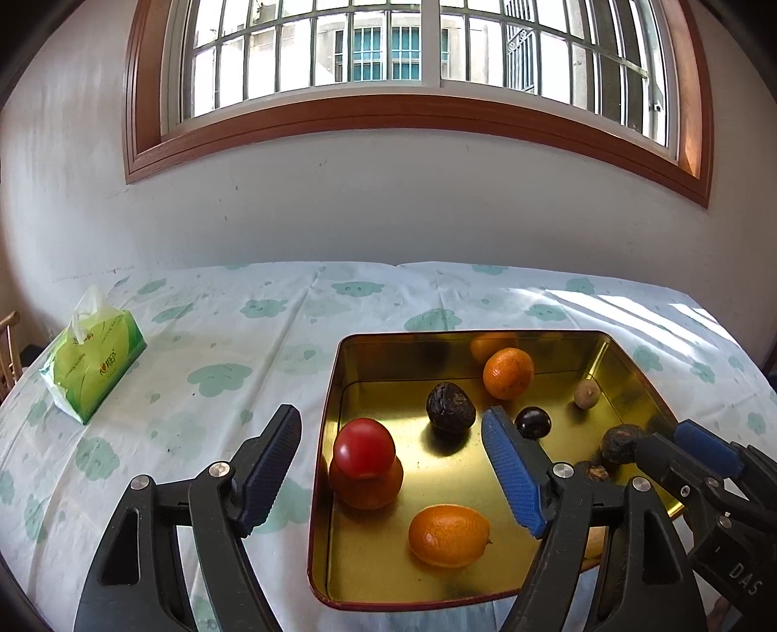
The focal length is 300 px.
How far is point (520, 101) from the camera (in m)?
0.452
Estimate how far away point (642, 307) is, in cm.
36.2
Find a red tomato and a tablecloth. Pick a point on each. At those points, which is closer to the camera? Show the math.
Red tomato: pixel (364, 447), depth ≈ 13.0 cm
Tablecloth: pixel (204, 389), depth ≈ 22.8 cm
Comparison: 13.0 < 22.8
Closer to the camera: red tomato
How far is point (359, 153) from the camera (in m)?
0.474
